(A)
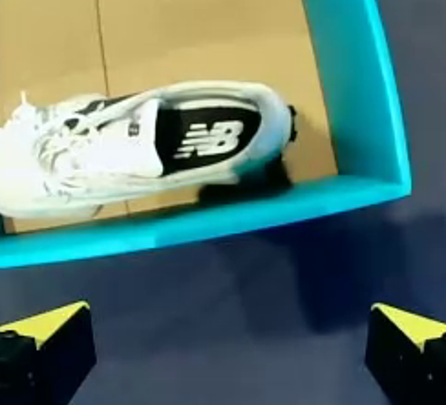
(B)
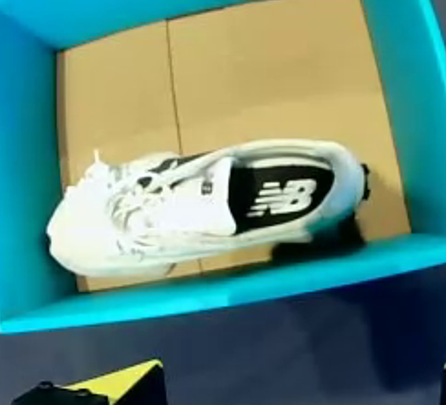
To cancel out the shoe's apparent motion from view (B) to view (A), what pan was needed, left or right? Left
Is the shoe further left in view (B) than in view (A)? No
